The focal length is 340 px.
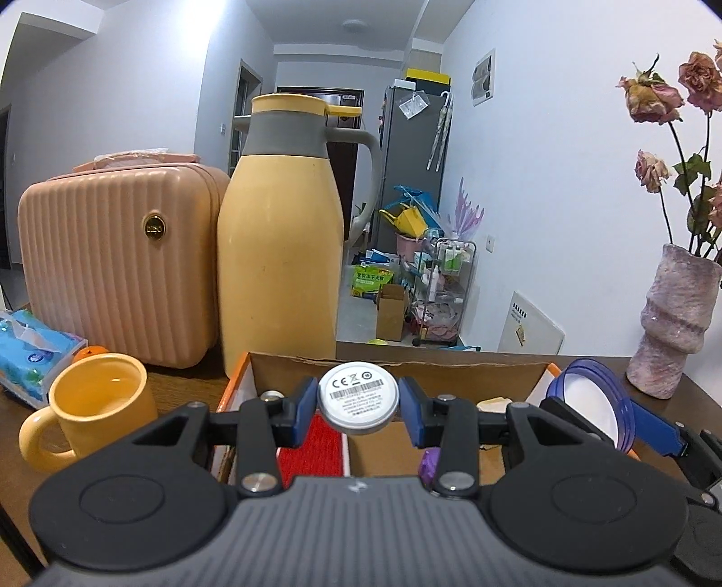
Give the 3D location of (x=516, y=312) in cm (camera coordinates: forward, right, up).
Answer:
(133.9, 67.6, -4.7)

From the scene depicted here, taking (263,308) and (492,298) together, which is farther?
(492,298)

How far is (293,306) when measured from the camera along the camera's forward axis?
1.108 feet

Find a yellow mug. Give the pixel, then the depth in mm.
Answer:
[90,406], 227 mm

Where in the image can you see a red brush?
(312, 446)

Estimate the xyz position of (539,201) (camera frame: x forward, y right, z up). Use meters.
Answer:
(1.223, 0.753, 0.415)

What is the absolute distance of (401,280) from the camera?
2577 mm

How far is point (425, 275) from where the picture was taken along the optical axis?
83.13 inches

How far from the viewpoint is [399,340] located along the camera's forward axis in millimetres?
2125

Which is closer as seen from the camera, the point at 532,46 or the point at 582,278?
the point at 582,278

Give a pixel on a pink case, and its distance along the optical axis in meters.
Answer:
[118, 262], 0.298 meters

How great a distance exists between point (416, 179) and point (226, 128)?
6.112ft

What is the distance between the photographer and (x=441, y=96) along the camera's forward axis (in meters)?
2.486

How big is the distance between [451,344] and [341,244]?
1.860 m

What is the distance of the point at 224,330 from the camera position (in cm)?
35.2

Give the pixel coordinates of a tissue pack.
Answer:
(32, 352)

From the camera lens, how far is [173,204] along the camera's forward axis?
0.284m

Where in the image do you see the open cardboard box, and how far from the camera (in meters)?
(406, 366), 0.324 meters

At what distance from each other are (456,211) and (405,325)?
0.889m

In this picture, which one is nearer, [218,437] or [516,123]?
[218,437]

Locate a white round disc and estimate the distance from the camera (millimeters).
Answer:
(358, 398), 139 millimeters

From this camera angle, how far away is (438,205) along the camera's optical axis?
9.159 feet

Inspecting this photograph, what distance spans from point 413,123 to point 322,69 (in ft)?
7.282
